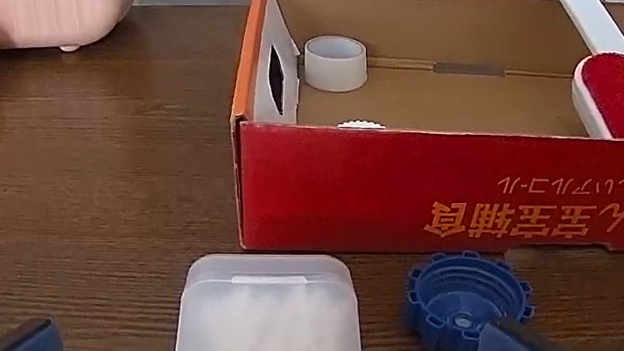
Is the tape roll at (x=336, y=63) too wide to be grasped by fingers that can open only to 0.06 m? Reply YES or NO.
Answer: NO
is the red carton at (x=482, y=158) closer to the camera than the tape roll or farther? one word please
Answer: closer
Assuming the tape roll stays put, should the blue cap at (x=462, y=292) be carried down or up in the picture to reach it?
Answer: up
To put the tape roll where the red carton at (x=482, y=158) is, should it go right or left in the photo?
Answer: right
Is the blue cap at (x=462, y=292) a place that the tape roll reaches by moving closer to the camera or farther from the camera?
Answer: closer
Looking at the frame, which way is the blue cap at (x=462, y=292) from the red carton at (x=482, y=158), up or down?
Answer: down
